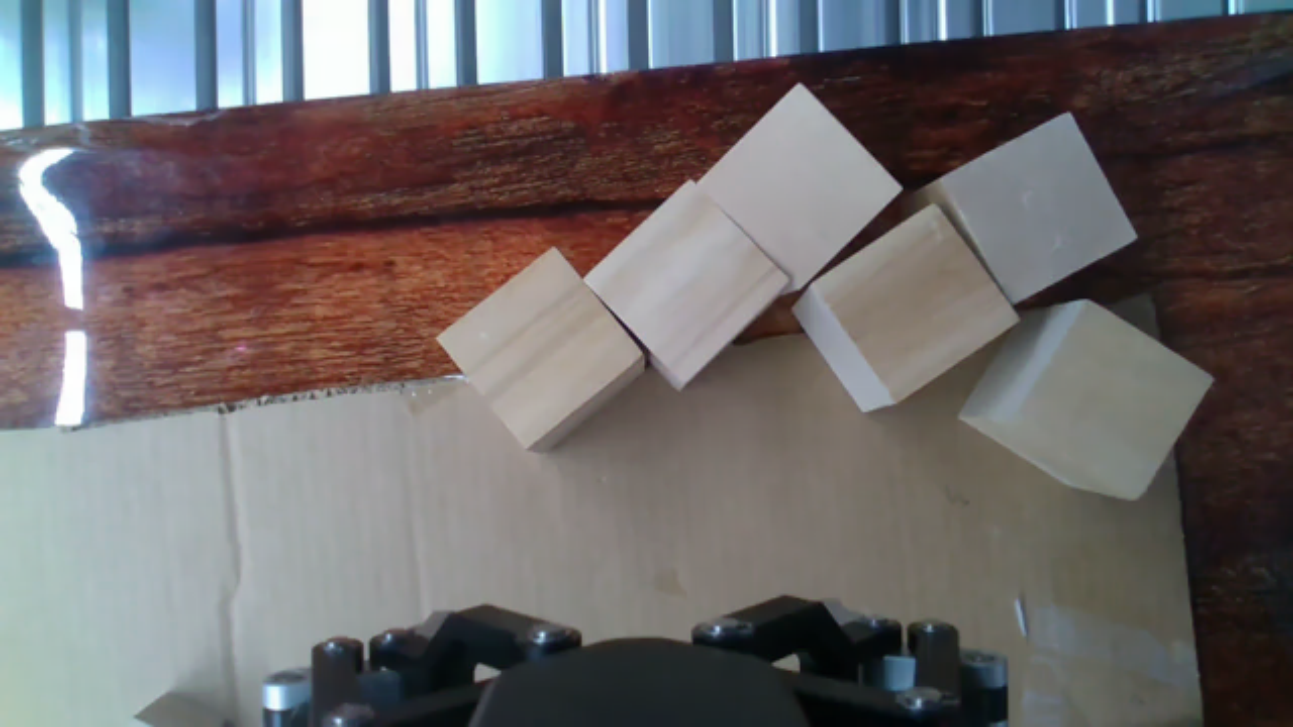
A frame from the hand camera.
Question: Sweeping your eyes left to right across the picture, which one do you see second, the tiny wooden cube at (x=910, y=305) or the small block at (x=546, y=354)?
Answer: the tiny wooden cube

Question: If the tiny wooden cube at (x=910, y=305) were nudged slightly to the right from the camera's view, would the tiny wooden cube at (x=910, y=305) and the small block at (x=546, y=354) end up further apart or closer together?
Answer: further apart

